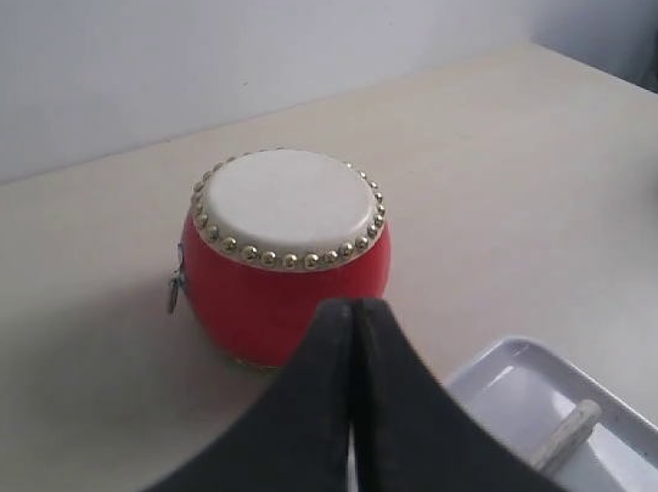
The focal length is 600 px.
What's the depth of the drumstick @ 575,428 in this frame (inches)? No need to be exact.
It's 14 in away.
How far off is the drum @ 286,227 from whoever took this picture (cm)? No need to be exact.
Close to 35 cm.
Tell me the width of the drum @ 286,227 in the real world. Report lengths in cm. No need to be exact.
That'd be about 13 cm.
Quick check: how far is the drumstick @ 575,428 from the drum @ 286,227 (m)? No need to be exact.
I get 0.21 m.
